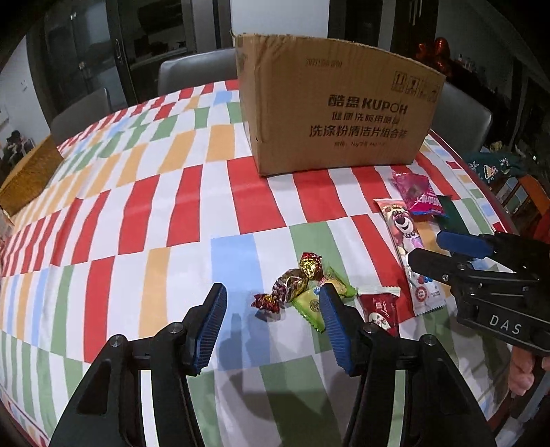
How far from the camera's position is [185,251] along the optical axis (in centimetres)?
17.7

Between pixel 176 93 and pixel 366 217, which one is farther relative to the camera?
pixel 176 93

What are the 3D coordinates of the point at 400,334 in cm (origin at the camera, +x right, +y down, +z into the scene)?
(10.1, 7.9, 13.2)

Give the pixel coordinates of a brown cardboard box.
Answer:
(337,113)

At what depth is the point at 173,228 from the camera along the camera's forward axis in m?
0.191

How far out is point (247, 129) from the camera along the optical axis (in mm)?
247

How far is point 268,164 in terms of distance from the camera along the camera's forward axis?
21.3cm

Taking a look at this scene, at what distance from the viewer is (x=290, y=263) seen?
0.170 meters

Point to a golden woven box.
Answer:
[28,175]

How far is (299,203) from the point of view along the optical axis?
207mm

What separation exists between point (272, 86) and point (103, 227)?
0.778 feet

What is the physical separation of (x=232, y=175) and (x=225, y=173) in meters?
0.011

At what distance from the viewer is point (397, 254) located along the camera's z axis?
0.567ft

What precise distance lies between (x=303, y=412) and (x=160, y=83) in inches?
34.10

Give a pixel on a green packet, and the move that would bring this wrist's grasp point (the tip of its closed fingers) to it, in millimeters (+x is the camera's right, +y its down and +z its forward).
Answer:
(309, 303), offset (27, 14, 13)

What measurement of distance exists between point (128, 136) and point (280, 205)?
0.372 meters

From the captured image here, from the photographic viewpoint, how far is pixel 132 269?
16.5 centimetres

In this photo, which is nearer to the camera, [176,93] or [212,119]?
[212,119]

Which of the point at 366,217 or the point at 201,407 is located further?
the point at 366,217

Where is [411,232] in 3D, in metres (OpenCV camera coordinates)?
(0.134, -0.001, 0.173)

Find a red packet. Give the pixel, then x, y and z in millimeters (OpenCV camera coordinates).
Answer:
(378, 309), at (75, 53, 129)
